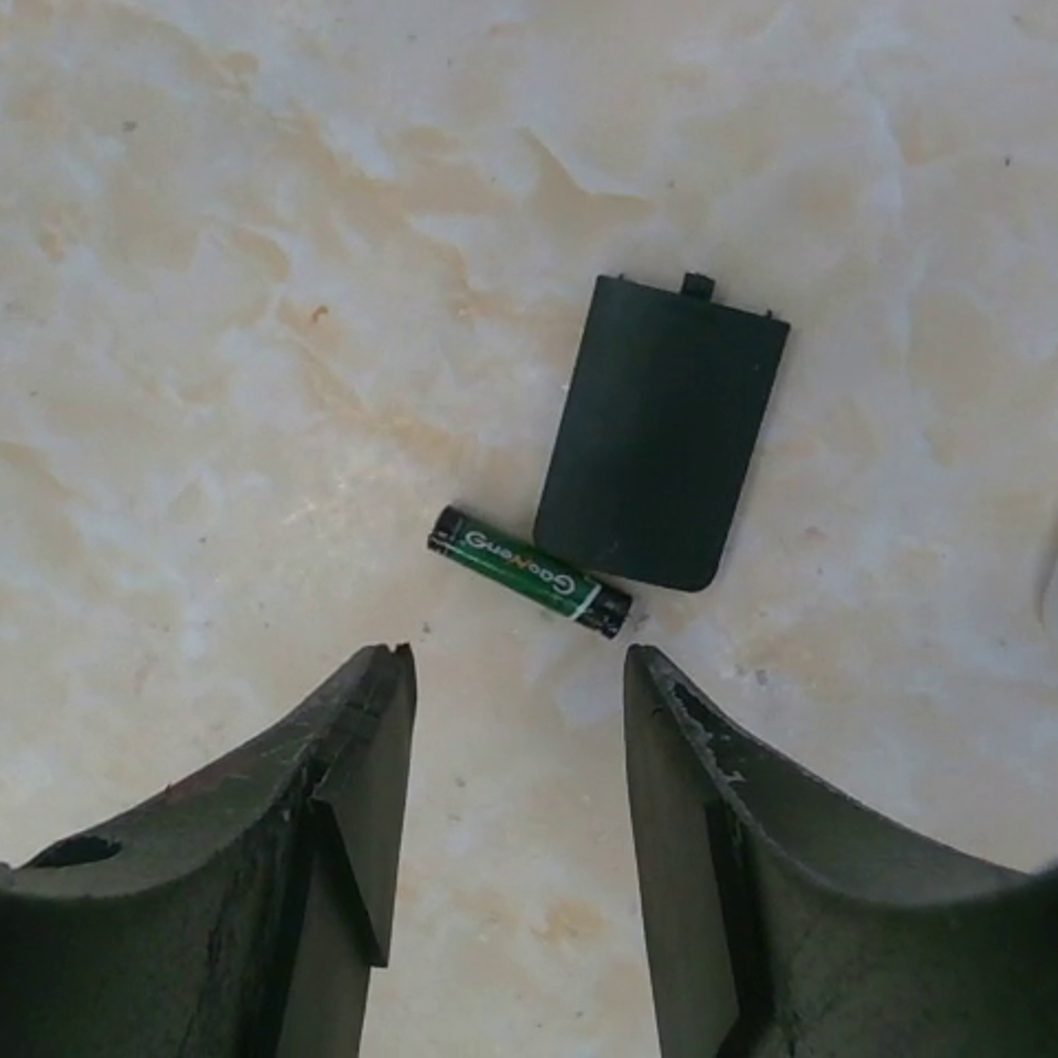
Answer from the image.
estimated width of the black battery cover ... 3.8 centimetres
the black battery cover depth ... 18.6 centimetres
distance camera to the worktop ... 19.6 centimetres
